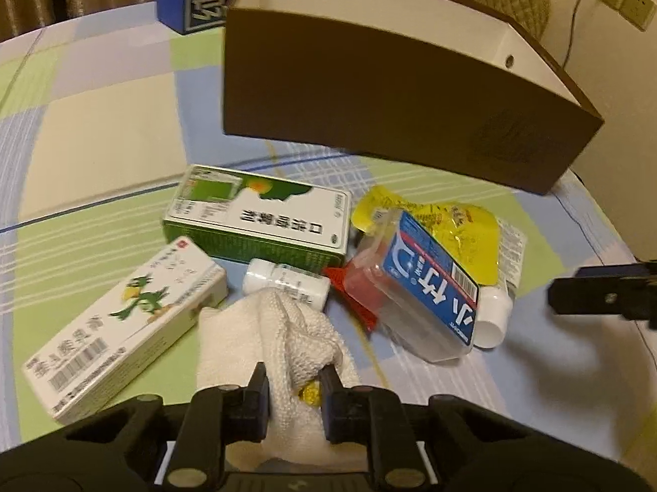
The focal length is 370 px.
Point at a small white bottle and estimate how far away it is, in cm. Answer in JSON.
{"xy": [307, 287], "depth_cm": 20.7}
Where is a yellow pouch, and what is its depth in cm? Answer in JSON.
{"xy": [468, 231], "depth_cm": 24.2}
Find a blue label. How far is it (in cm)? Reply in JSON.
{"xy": [415, 260], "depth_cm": 19.3}
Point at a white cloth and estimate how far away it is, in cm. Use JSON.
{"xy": [271, 328], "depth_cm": 14.9}
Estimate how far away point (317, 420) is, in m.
0.134
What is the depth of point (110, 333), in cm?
17.7
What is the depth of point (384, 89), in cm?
25.2
